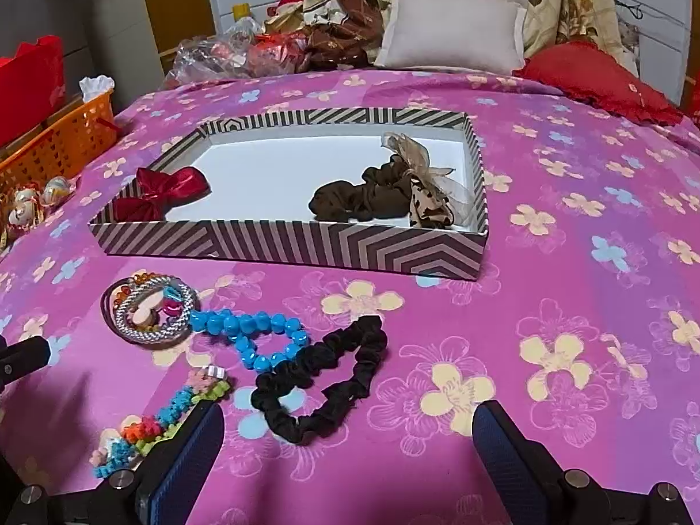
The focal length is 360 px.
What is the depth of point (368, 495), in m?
0.14
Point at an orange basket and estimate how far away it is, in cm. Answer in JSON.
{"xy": [69, 144], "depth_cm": 46.4}
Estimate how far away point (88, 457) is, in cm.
15.5
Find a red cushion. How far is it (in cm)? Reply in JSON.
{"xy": [587, 74], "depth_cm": 49.9}
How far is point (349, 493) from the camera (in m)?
0.14
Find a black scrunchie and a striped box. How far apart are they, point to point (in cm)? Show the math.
Black scrunchie: pixel (366, 334), depth ≈ 17.1 cm
Striped box: pixel (443, 253), depth ≈ 19.9 cm
Difference across the image ≈ 6.5 cm
Depth difference = 19.9 - 17.1 = 2.8 cm
Straight-line distance = √(difference across the image² + depth difference²) = √(6.5² + 2.8²) = 7.1 cm
